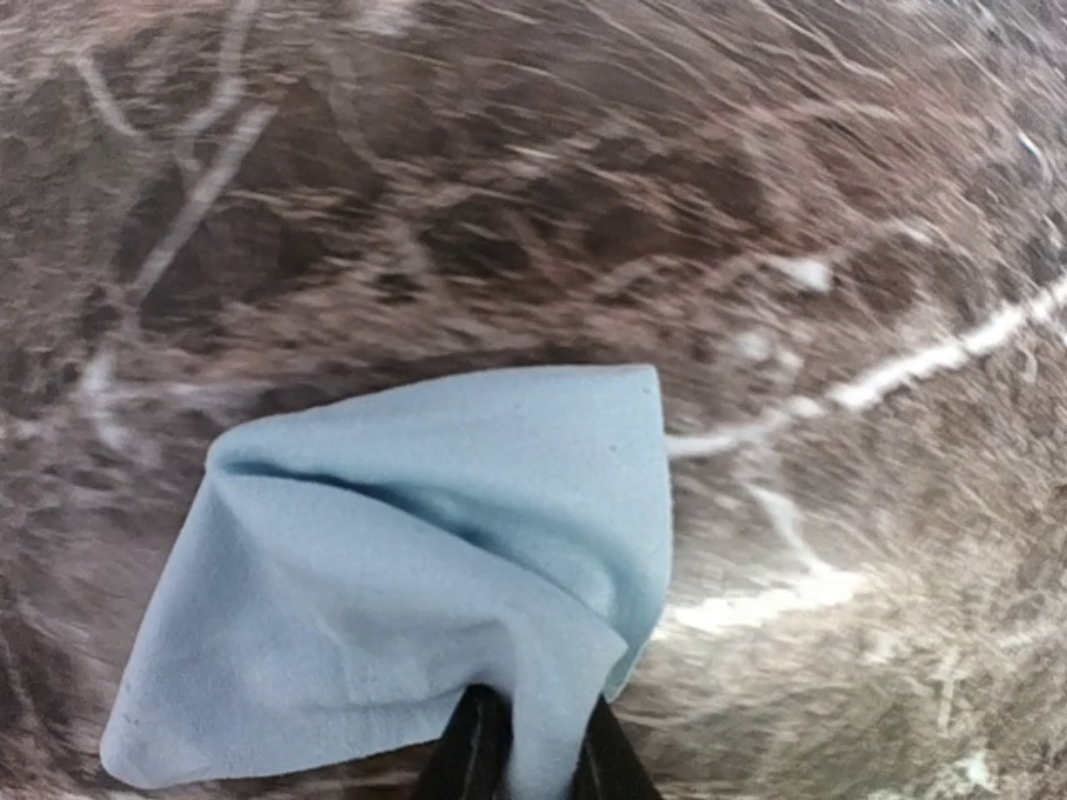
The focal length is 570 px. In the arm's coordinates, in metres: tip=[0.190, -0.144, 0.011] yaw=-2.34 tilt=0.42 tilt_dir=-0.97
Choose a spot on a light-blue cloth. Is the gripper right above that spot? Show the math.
Light-blue cloth: pixel (387, 550)
Where the gripper would land: (533, 705)
Error right in the image ≈ -0.024 m
Error up in the image ≈ 0.030 m
Image right, in the arm's axes = (cos(yaw), sin(yaw)) = (cos(-2.34), sin(-2.34)) = (-0.696, -0.718)
Image up, in the arm's axes = (-sin(yaw), cos(yaw)) = (0.718, -0.696)
Move = error right · image right + error up · image up = -0.024 · (-0.696, -0.718) + 0.030 · (0.718, -0.696) = (0.038, -0.004) m
Target = tip + move = (0.190, -0.144) + (0.038, -0.004) = (0.228, -0.148) m
Distance to move = √(0.038² + (-0.004)²) = 0.038 m
Lined up (within 0.02 m)? 0.038 ≥ 0.02, so no
